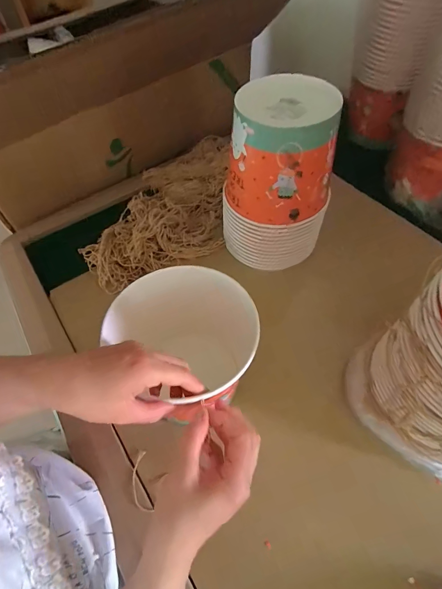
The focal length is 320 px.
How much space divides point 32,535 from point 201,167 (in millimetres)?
625

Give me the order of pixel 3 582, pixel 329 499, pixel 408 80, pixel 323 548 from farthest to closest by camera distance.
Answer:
pixel 408 80 → pixel 329 499 → pixel 323 548 → pixel 3 582

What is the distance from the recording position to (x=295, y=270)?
0.684 meters

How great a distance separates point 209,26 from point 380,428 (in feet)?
2.068

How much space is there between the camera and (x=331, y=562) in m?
0.342

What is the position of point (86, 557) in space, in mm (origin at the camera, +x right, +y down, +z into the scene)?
(-135, 262, 308)

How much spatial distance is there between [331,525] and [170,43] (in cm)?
70.3

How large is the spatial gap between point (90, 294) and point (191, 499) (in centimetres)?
38.5

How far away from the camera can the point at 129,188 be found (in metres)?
0.672

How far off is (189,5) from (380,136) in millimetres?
505

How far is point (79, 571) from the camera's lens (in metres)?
0.294

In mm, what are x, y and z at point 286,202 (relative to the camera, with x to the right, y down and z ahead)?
(87, -124, 448)

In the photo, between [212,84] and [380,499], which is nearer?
[380,499]

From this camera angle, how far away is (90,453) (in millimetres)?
393

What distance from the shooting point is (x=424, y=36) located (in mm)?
558

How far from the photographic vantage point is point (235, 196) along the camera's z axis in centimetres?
47.5

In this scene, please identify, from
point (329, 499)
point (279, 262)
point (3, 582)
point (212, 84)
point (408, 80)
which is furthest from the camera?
point (212, 84)

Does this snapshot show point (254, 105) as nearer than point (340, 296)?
Yes

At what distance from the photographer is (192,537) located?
9.48 inches

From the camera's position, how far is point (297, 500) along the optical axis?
1.304 feet

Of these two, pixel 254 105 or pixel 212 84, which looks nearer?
pixel 254 105

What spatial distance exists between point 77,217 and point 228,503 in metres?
0.587

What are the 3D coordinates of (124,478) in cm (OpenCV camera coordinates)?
(-11.7, 22.2, 37.8)
